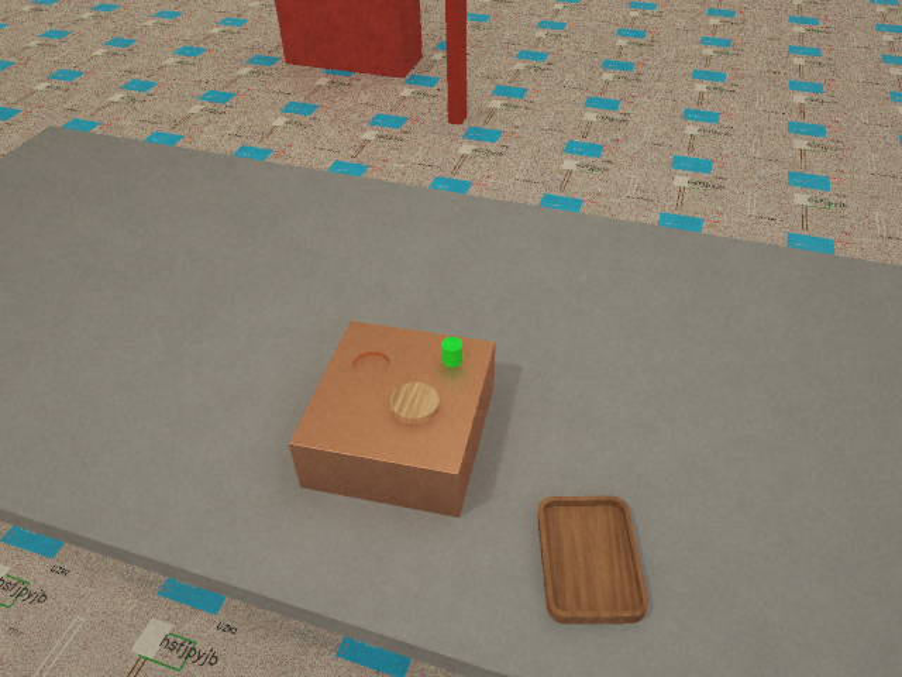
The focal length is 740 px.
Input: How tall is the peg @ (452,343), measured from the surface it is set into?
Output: 21 mm
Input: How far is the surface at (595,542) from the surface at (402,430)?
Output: 188 mm
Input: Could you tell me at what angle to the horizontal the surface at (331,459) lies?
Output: 89 degrees
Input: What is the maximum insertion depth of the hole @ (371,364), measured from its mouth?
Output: 5 mm
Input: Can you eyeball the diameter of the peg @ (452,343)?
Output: 19 mm
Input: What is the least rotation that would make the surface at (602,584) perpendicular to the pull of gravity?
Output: 0 degrees
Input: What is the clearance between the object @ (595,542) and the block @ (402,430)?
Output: 66 mm
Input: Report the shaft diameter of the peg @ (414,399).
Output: 43 mm
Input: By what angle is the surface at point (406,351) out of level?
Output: 0 degrees
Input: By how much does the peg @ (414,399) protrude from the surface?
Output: 8 mm
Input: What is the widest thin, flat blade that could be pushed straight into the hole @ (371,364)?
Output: 35 mm
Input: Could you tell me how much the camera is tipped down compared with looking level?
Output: 43 degrees
